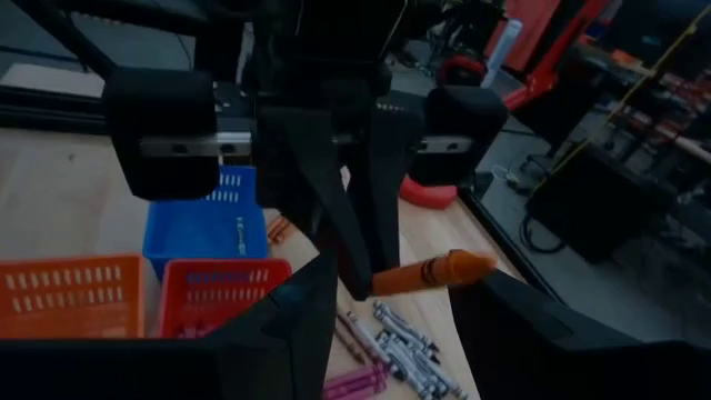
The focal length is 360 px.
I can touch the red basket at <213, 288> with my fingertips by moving fifteen centimetres to the left, fifteen centimetres down and twenty centimetres forward.
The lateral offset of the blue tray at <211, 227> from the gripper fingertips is nineteen centimetres to the left.
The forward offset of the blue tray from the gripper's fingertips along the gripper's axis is thirty centimetres.
